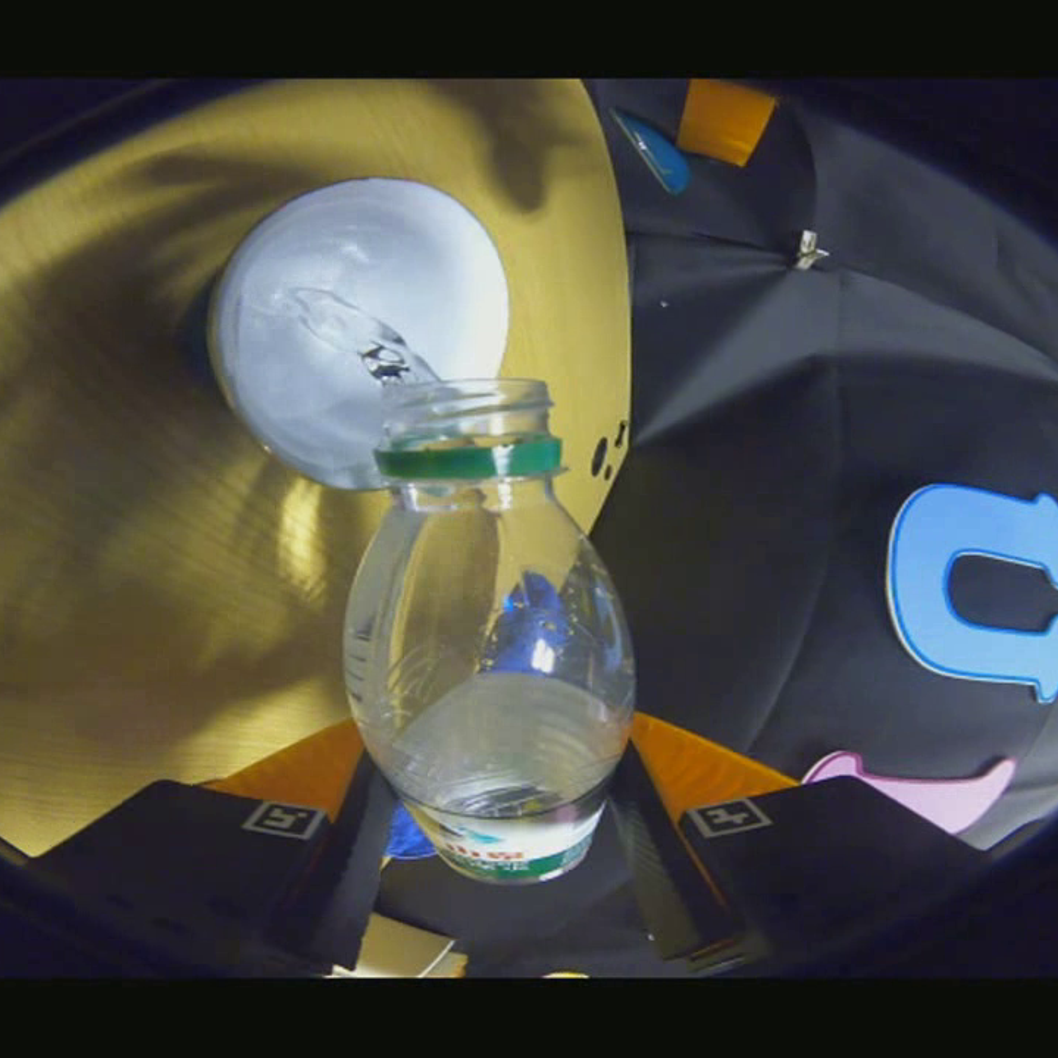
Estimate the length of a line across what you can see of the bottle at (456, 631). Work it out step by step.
Actual size ≈ 5.9 cm
Opposite edges: (344, 631), (626, 631)
Apparent size = 626 - 344 = 282 px
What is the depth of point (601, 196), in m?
0.333
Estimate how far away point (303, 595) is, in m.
0.159
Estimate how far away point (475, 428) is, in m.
0.081
